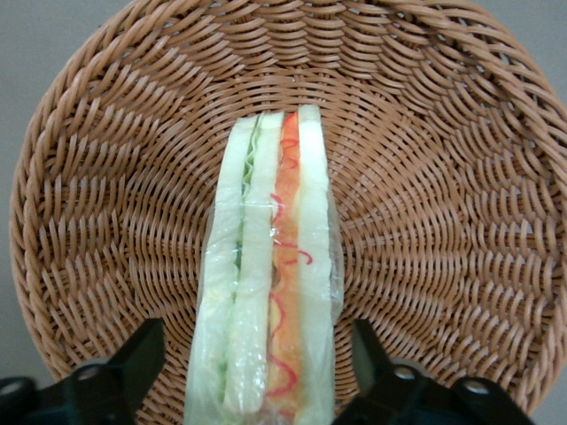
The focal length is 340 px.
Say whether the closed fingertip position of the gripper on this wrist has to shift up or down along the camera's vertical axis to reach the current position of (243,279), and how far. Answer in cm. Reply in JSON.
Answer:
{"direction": "up", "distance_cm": 2.9}

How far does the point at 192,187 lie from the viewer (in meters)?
0.21

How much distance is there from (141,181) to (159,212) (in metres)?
0.02

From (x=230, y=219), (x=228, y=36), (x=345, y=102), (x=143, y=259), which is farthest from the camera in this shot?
(x=143, y=259)

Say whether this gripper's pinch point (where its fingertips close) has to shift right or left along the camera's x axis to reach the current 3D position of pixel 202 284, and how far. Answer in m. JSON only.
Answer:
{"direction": "left", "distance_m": 0.020}

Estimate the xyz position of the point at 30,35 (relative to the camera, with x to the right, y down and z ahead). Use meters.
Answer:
(-0.157, -0.112, 0.211)

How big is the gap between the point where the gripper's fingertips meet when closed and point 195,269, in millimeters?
77

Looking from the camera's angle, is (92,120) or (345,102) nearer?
(92,120)

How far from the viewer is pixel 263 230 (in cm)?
13.7

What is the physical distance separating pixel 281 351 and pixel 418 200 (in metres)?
0.13

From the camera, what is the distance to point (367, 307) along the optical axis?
0.22m

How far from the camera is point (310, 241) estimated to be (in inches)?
5.31

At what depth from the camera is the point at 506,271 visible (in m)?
0.19

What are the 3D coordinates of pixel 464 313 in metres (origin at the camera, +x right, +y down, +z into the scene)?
(0.111, 0.060, 0.212)

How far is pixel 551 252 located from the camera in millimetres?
169

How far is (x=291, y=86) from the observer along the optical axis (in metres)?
0.20

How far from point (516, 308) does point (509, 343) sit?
0.063ft

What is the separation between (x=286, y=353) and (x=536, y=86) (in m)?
0.15

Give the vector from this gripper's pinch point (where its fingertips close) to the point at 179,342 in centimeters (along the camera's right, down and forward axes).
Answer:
(-6.0, 3.2, 6.8)

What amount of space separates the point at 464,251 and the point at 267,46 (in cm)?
16.6

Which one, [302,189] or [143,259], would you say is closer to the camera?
[302,189]

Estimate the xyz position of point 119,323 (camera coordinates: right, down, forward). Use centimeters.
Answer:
(-10.6, 6.8, 21.8)

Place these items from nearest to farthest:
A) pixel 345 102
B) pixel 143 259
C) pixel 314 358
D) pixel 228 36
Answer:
pixel 314 358 < pixel 228 36 < pixel 345 102 < pixel 143 259

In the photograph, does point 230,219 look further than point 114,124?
No

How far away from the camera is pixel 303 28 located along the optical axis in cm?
17.0

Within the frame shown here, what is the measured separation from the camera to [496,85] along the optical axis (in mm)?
154

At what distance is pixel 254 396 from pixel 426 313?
0.485 feet
